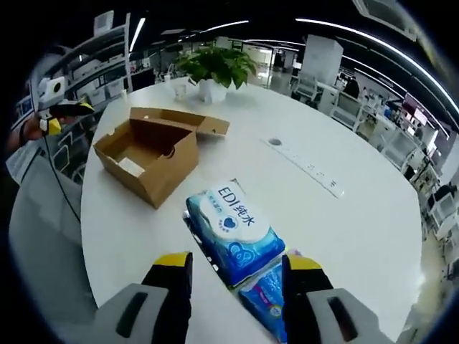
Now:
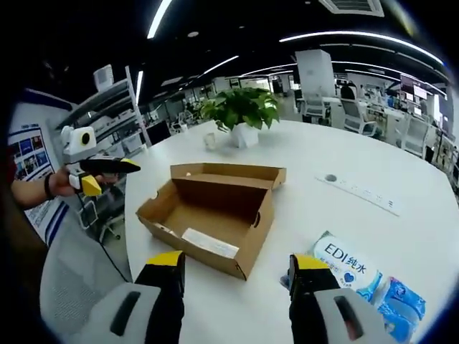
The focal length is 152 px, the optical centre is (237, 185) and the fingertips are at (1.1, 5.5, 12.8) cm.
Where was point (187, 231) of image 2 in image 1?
[123, 160]
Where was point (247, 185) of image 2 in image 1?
[179, 127]
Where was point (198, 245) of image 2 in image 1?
[125, 170]
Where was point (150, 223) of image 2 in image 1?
[103, 155]
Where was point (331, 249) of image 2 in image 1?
[225, 192]
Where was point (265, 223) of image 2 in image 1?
[184, 161]
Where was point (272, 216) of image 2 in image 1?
[197, 159]
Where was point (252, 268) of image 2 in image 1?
[163, 198]
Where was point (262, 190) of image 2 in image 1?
[189, 133]
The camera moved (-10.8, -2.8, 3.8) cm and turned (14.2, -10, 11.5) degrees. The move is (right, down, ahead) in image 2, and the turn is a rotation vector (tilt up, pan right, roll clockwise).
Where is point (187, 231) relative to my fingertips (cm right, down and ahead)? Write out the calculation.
In image 1: (123, 160)
Lens distortion: too large to triangulate
Estimated depth ≈ 26.8 cm
Right of the camera ≈ -9.4 cm
Down from the camera ≈ 8.9 cm
Offset = (right, down, depth) − fingertips = (-9.4, 8.9, 26.8) − (1.1, 5.5, 12.8) = (-10.5, 3.4, 14.0) cm
Between the fingers? no
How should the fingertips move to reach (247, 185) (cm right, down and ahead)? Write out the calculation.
In image 1: (179, 127)
Lens distortion: too large to triangulate
Estimated depth ≈ 30.7 cm
Right of the camera = (x − centre x) × depth ÷ focal length = (247 − 237) × 30.7 ÷ 152 = 2.0 cm
Down from the camera = (y − centre y) × depth ÷ focal length = (185 − 185) × 30.7 ÷ 152 = 0.0 cm
Offset = (right, down, depth) − fingertips = (2.0, 0.0, 30.7) − (1.1, 5.5, 12.8) = (0.9, -5.5, 17.9) cm
Between the fingers? no
